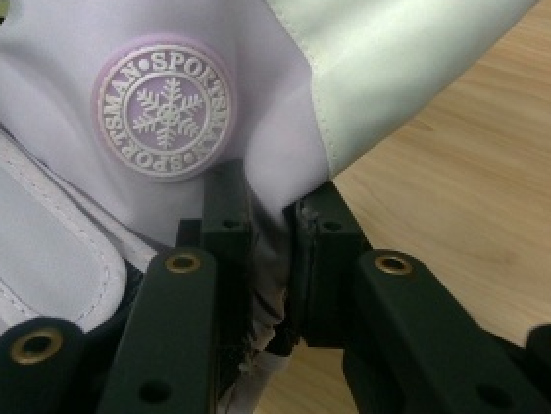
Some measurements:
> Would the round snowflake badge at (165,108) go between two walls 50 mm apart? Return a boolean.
True
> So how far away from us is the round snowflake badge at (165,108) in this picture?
8.4 cm.
